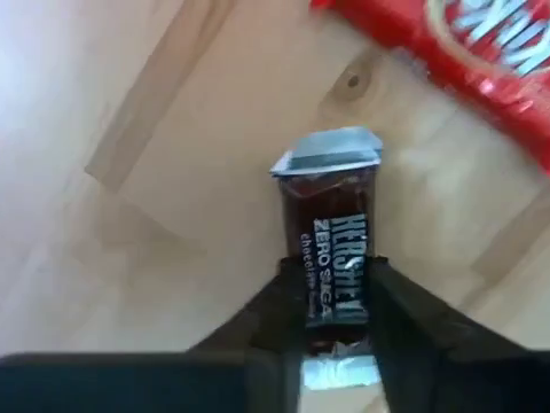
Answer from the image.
Query: Pixel column 497, row 145 to the dark brown bar located at column 327, row 218, how far? I need it in inches. Return JSON.
Result: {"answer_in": 2.0}
Query: Which has the larger depth value, pixel column 515, row 23 or pixel column 142, row 173? Return JSON.
Result: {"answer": "pixel column 142, row 173"}
Query: So how far is pixel column 12, row 349 from the red bar located at column 507, row 57? I need it in inches. Return JSON.
Result: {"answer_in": 6.7}
Query: If you measured straight from pixel column 8, row 153 to pixel column 199, row 298 with a ruler, what would you get? I need it in inches. Return JSON.
Result: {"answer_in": 2.7}
Query: Tell me how far into the scene the dark brown bar located at column 327, row 218 sits, measured from the camera. I need it in inches. Return JSON.
Result: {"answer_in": 3.6}
